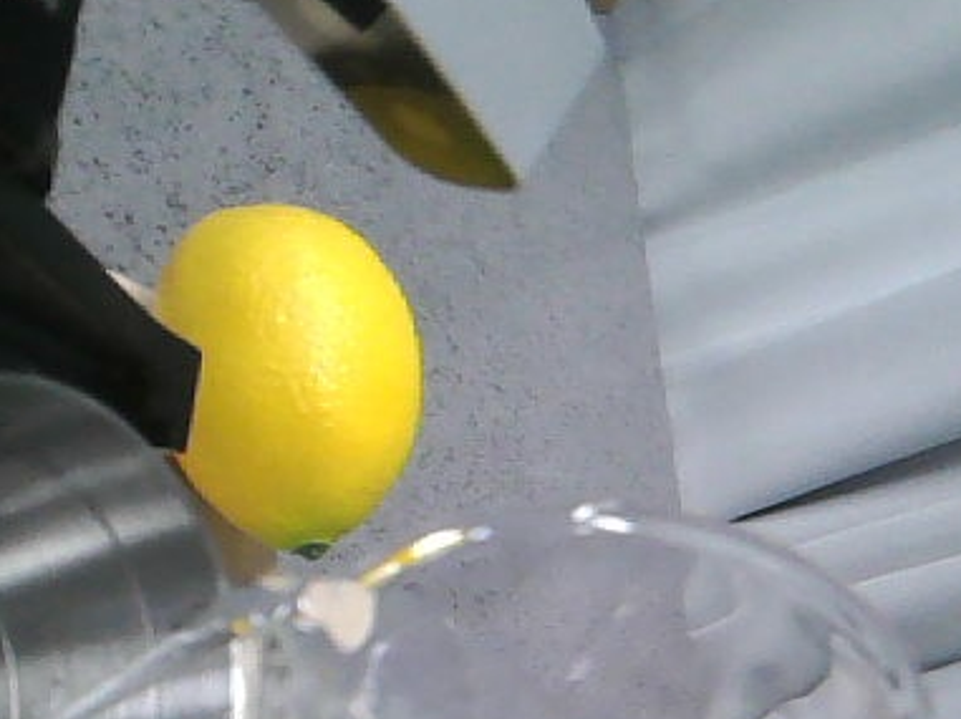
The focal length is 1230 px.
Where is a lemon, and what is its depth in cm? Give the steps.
Location: (291, 306)
Opposite edges: (267, 205), (323, 541)
Apparent size = √((323 - 267)² + (541 - 205)²) = 341 px
Physical size ≈ 8.2 cm
Depth = focal length × physical size / apparent size = 1230 × 8.2 / 341 = 29.6 cm
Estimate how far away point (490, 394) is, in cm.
51.7
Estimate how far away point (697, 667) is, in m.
0.117
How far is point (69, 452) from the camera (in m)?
0.115
